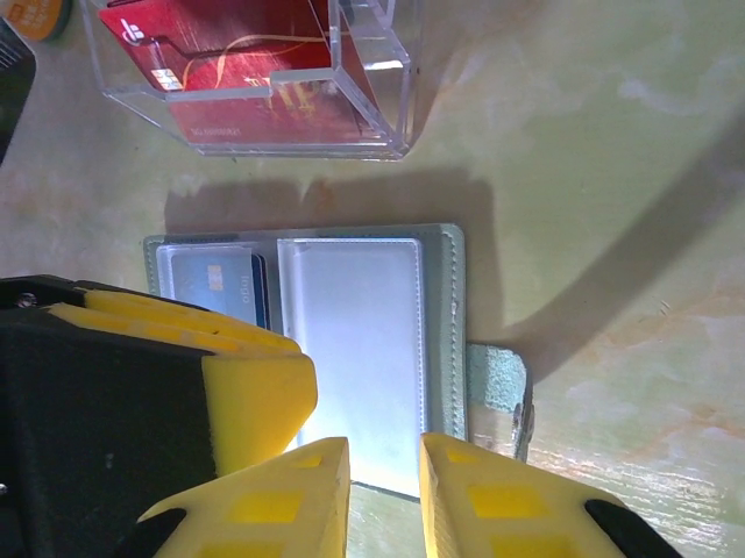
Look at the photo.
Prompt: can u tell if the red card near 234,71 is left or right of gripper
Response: left

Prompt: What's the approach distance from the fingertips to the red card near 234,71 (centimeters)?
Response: 9.8

